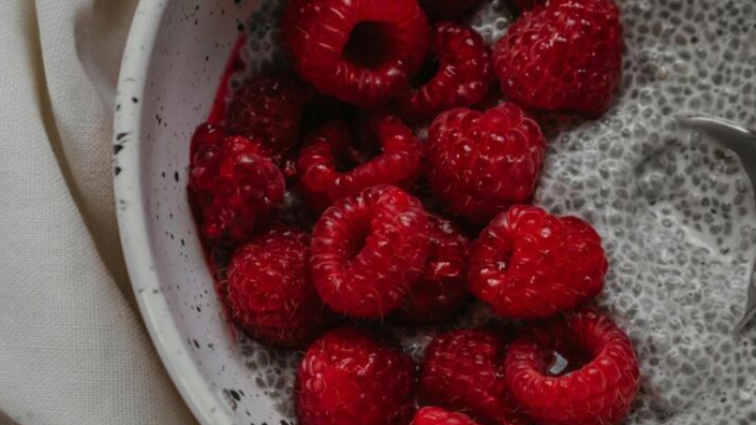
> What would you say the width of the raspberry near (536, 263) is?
I'd say 2.2 centimeters.
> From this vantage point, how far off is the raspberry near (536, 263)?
Depth: 30.3 centimeters.
